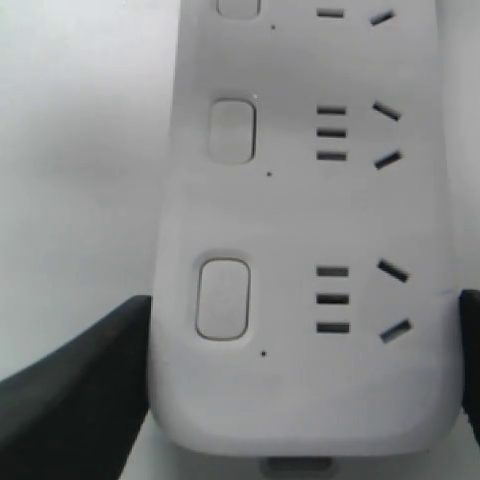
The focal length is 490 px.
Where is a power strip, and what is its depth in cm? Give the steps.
Position in the image: (306, 339)
Endpoints: (161, 228), (449, 228)
Size in pixels = 449 - 161 = 288 px
Real size ≈ 6.5 cm
Distance from the camera = focal length × real size / size in pixels = 490 × 6.5 / 288 = 11.1 cm
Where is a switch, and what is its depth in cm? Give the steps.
Position in the image: (224, 289)
Endpoints: (221, 339), (225, 259)
Size in pixels = √((225 - 221)² + (339 - 259)²) = 80 px
Real size ≈ 1.7 cm
Distance from the camera = focal length × real size / size in pixels = 490 × 1.7 / 80 = 10.4 cm
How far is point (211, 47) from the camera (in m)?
0.122
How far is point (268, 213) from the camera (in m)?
0.111
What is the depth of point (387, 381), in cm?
10.3
